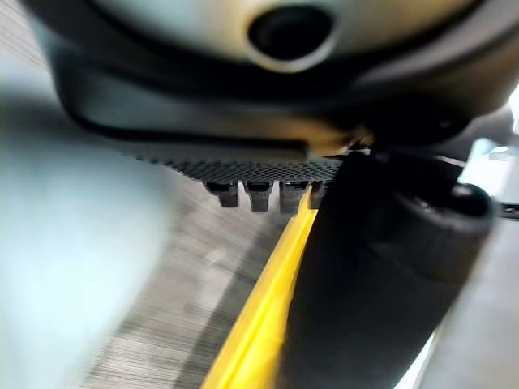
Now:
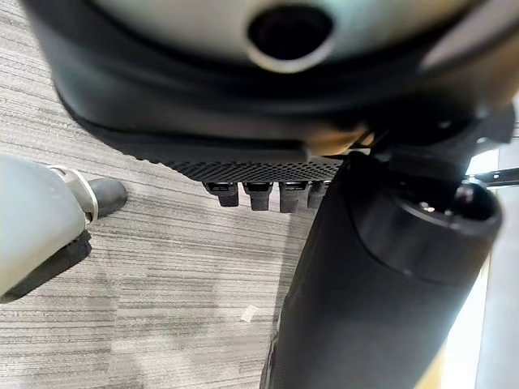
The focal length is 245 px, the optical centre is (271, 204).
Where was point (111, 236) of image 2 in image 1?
hidden
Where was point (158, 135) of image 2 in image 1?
on the gripper
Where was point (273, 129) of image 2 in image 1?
on the gripper
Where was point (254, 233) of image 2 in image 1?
hidden
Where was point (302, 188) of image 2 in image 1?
on the gripper
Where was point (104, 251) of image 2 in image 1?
hidden
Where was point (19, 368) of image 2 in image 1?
out of view
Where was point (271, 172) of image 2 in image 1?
on the gripper
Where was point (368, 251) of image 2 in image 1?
on the gripper
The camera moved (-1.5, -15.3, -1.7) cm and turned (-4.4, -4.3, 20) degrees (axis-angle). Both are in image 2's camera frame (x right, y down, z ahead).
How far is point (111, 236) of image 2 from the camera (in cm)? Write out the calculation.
Same point in image 1: hidden, so can't triangulate
Depth ≈ 46.3 cm
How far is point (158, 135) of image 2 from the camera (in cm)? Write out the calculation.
Same point in image 1: it moves with the camera, so can't triangulate
Depth ≈ 6.2 cm
